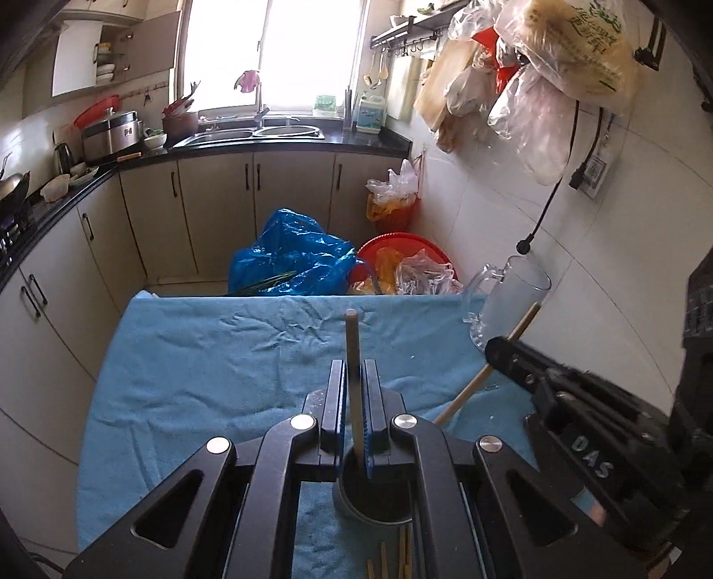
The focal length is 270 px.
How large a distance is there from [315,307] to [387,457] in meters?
0.370

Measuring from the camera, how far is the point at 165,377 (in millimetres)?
292

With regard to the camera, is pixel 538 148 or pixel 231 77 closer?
pixel 538 148

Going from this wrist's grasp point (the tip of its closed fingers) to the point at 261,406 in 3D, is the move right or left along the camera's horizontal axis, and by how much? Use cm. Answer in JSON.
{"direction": "left", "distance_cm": 11.1}

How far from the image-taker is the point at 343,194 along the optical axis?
124.0 cm

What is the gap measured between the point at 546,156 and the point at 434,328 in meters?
0.429

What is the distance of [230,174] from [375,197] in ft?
2.167

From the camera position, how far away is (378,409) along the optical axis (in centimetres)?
8.7

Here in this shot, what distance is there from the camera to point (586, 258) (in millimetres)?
392

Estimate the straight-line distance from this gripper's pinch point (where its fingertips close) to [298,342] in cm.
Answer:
26.0

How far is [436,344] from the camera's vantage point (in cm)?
41.5

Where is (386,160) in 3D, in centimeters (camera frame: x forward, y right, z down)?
(115.3, 14.6, -63.4)

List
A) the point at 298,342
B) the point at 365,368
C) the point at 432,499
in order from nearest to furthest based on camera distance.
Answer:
the point at 432,499 < the point at 365,368 < the point at 298,342

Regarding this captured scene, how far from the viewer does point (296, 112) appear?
139.4 centimetres

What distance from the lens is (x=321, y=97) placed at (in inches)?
52.85

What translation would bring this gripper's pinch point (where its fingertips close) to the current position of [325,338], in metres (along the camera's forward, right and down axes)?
(0.261, -0.042, 0.025)

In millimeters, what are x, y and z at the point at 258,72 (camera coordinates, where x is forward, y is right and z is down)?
(1005, -503, -1174)

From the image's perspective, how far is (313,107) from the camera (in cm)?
139.5

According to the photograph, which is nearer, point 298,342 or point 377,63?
point 298,342

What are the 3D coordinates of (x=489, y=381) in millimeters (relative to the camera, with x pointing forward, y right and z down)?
(368, 205, 129)

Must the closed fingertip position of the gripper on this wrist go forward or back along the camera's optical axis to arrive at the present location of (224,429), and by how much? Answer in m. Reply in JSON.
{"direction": "forward", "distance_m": 0.135}

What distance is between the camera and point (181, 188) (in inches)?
40.37

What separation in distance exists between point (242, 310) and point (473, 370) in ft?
1.208

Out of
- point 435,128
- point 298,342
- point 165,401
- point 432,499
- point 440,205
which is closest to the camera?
point 432,499

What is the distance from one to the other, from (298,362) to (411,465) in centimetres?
30.5

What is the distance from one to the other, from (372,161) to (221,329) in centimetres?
106.6

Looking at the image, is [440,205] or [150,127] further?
[150,127]
